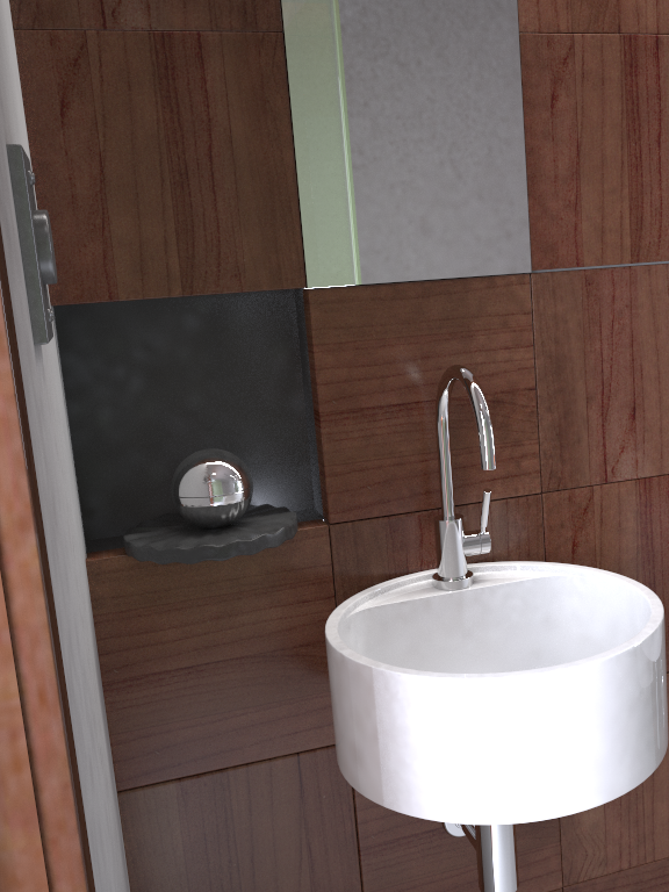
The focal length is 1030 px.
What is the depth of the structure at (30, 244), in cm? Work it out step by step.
Edges: (19, 145), (47, 343)
Physical size ≈ 17.5 cm
Apparent size = √((47 - 19)² + (343 - 145)²) = 200 px
Distance from the camera = focal length · physical size / apparent size = 1030 · 17.5 / 200 = 90.1 cm
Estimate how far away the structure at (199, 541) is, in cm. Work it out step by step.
Edges: (126, 552), (297, 520)
Physical size ≈ 22.8 cm
Apparent size = √((297 - 126)² + (552 - 520)²) = 174 px
Distance from the camera = focal length · physical size / apparent size = 1030 · 22.8 / 174 = 135.0 cm
